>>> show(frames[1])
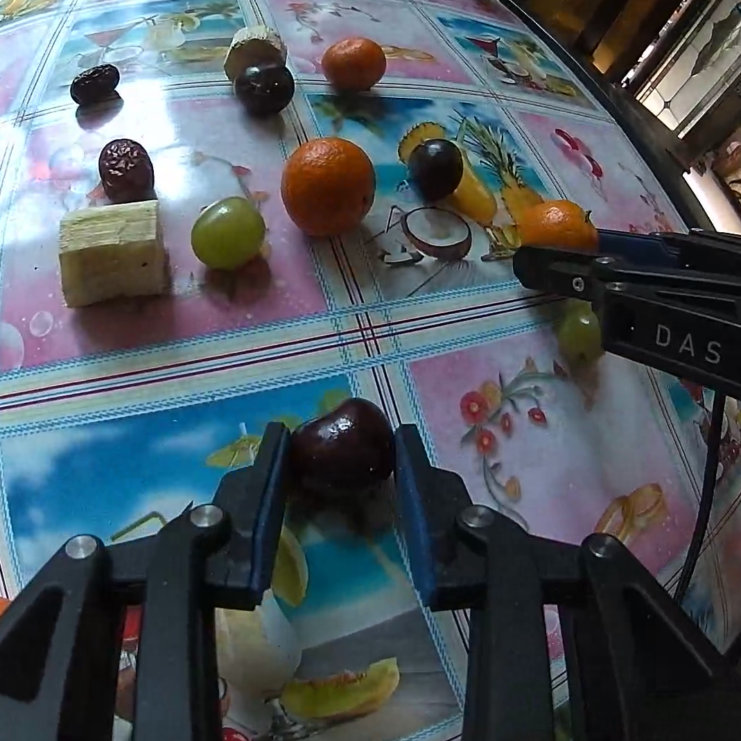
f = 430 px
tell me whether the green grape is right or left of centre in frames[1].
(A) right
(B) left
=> B
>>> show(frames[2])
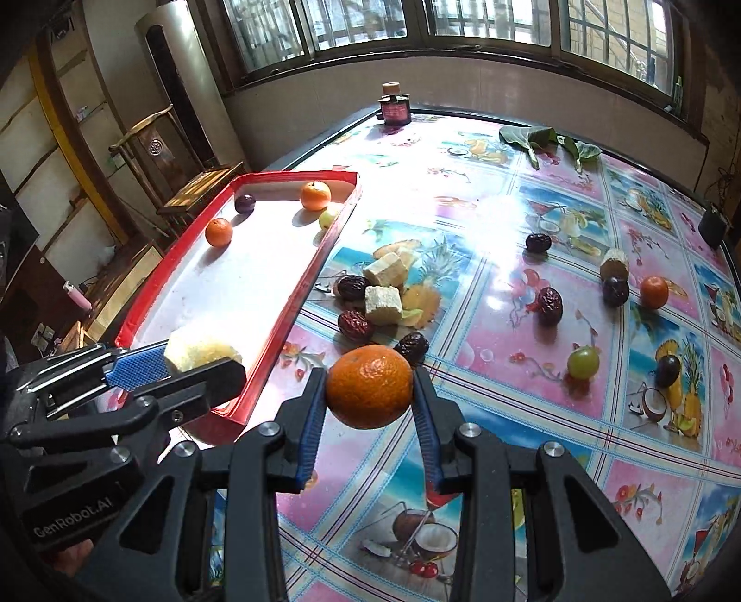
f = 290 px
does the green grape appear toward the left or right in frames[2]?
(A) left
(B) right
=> B
